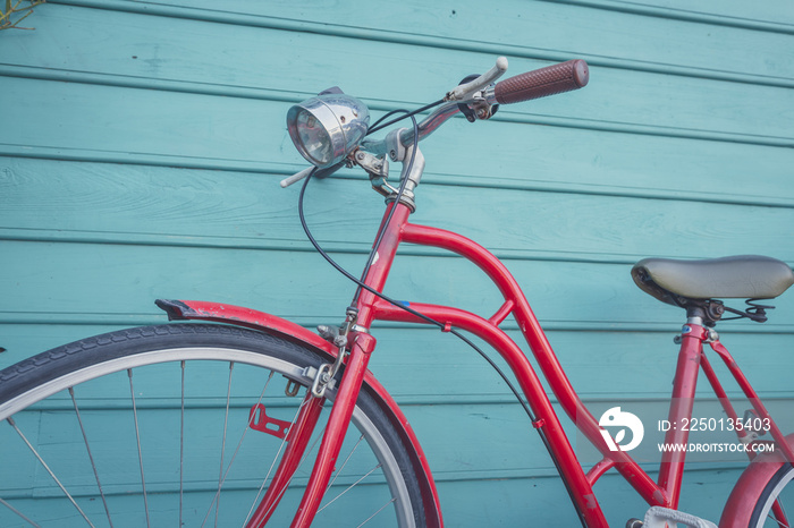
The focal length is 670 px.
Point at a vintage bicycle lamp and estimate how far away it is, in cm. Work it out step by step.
Pixel: (328, 127)
Endpoints: (294, 143), (365, 107)
Size in pixels = √((365 - 294)² + (143 - 107)²) = 80 px
True size ≈ 10.2 cm
Distance from the camera = focal length × true size / size in pixels = 670 × 10.2 / 80 = 85.4 cm
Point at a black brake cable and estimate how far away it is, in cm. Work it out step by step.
Pixel: (380, 294)
Endpoints: (315, 168), (547, 446)
Size in pixels = √((547 - 315)² + (446 - 168)²) = 362 px
True size ≈ 51.4 cm
Distance from the camera = focal length × true size / size in pixels = 670 × 51.4 / 362 = 95.1 cm
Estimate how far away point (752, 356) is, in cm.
149.0
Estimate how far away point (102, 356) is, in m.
0.804
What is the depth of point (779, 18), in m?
1.496
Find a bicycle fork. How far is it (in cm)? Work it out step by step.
Pixel: (328, 440)
Endpoints: (260, 526), (369, 335)
Size in pixels = √((369 - 260)² + (526 - 335)²) = 220 px
True size ≈ 29.3 cm
Distance from the camera = focal length × true size / size in pixels = 670 × 29.3 / 220 = 89.2 cm
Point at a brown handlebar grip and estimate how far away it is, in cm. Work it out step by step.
Pixel: (542, 82)
Endpoints: (493, 94), (589, 70)
Size in pixels = √((589 - 493)² + (94 - 70)²) = 99 px
True size ≈ 11.8 cm
Distance from the camera = focal length × true size / size in pixels = 670 × 11.8 / 99 = 79.9 cm
